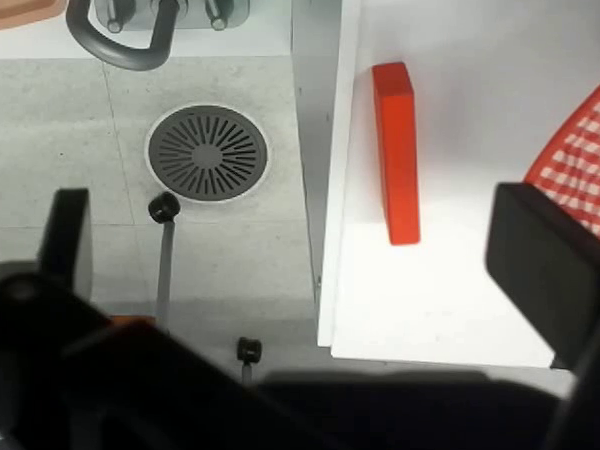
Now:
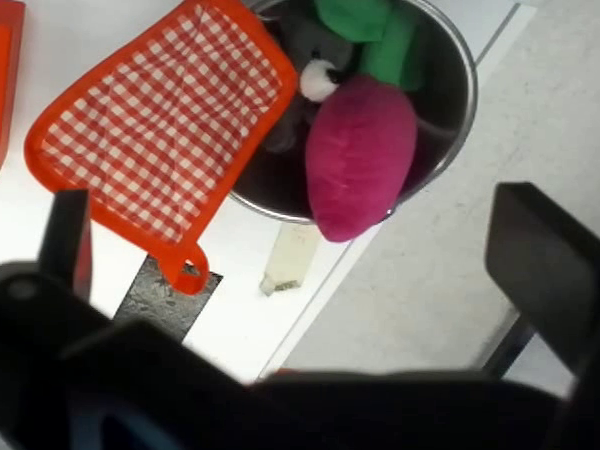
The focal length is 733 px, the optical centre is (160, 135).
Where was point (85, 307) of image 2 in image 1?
on the gripper
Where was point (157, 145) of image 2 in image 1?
out of view
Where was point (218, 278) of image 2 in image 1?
out of view
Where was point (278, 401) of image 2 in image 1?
on the gripper
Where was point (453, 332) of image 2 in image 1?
out of view
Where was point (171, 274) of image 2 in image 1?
out of view
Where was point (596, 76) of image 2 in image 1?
out of view
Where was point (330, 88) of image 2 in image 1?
out of view
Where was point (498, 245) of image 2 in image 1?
on the gripper
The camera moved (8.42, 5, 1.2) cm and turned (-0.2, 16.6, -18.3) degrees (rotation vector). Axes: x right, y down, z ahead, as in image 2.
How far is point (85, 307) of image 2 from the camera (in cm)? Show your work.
Same point in image 1: it moves with the camera, so can't triangulate
Estimated depth ≈ 11.0 cm
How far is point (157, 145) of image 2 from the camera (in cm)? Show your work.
Same point in image 1: out of view, so can't triangulate
Estimated depth ≈ 30.9 cm
